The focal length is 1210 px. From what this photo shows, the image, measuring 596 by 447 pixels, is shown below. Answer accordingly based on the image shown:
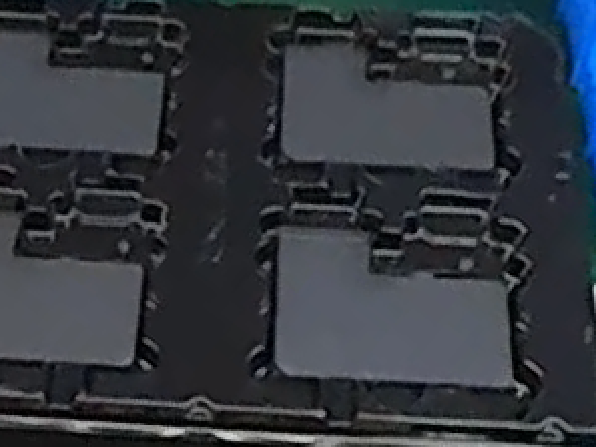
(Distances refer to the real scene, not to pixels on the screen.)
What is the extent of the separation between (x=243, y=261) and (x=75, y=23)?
151mm

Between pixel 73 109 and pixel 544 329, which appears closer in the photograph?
pixel 544 329

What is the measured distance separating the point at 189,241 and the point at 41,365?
79 millimetres

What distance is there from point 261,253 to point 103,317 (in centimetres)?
6.8

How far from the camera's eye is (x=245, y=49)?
1.775ft

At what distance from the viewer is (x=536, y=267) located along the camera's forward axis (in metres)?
0.485

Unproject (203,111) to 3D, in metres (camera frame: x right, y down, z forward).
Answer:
(-0.041, -0.048, 0.521)

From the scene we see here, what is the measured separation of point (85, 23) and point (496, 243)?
210 mm

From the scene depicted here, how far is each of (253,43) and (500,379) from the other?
0.187 m

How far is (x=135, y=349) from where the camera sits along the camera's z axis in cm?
45.8

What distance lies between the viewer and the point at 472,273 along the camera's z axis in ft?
1.599

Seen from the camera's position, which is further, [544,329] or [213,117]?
[213,117]

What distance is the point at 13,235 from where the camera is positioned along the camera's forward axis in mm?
486

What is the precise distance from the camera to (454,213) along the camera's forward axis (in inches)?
19.73

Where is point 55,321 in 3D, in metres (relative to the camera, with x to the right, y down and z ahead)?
(-0.095, 0.038, 0.464)

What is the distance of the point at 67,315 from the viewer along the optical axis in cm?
46.5

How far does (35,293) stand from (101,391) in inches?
2.15

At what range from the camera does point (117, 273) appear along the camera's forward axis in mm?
478

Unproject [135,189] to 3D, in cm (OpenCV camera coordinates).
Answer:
(-6.7, -1.4, 49.7)

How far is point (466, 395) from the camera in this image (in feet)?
1.468
